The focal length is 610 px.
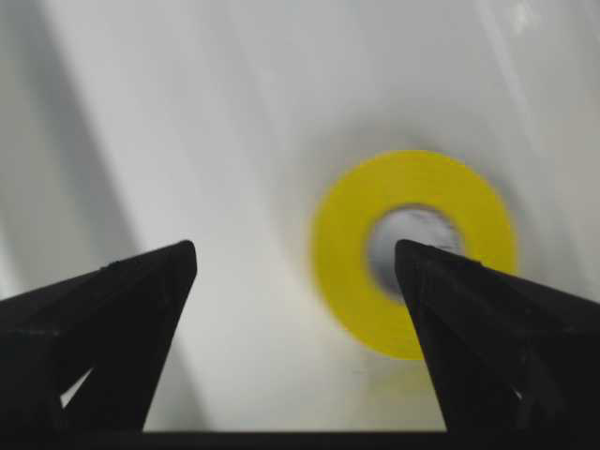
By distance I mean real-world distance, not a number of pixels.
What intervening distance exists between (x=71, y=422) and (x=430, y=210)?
0.143m

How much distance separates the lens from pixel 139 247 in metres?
0.230

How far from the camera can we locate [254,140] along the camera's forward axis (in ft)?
0.768

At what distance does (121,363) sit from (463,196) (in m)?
0.139

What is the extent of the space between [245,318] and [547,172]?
13.1 cm

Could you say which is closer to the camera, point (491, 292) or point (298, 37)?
point (491, 292)

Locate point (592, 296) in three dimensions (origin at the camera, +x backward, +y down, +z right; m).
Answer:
(-0.241, 0.025, 0.117)

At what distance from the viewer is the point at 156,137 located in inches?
9.13

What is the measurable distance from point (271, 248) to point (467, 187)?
7.6 cm

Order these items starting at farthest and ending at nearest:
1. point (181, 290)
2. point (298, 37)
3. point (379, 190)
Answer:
1. point (298, 37)
2. point (379, 190)
3. point (181, 290)

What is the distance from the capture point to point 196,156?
233 mm

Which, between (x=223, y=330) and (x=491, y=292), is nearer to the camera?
(x=491, y=292)

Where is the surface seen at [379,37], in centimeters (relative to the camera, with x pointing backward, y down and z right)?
(-23.8, -7.7, 3.2)

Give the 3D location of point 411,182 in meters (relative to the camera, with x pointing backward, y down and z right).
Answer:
(-0.216, -0.018, 0.041)

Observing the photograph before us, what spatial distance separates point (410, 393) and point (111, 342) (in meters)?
0.157

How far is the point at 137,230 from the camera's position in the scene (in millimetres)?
231

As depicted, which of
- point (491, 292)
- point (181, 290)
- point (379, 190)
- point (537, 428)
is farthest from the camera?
point (379, 190)

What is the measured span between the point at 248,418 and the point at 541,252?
0.429 ft

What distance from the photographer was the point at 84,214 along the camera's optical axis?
229mm

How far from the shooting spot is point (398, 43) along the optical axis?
23.8cm

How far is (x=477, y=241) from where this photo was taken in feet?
0.714

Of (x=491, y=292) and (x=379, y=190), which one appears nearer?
(x=491, y=292)

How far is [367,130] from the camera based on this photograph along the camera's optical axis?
237mm
